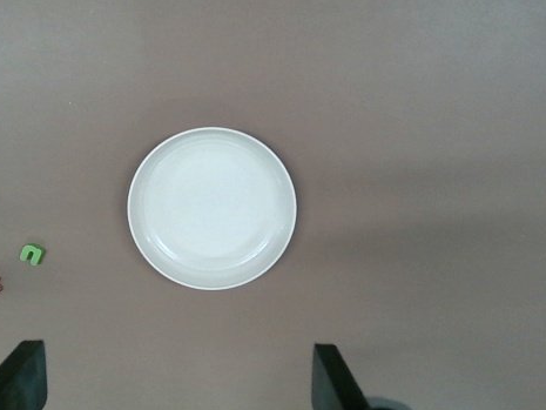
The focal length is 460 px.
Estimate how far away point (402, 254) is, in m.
0.570
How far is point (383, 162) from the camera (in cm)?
54.6
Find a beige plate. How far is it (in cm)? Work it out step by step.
Location: (211, 209)
Edges: (127, 208), (297, 208)
Size in pixels = 297 - 127 = 170 px
Actual size ~ 20.2 cm
Distance from the camera = focal length * actual size / size in pixels = 460 * 20.2 / 170 = 54.7 cm
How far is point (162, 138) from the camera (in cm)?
54.3
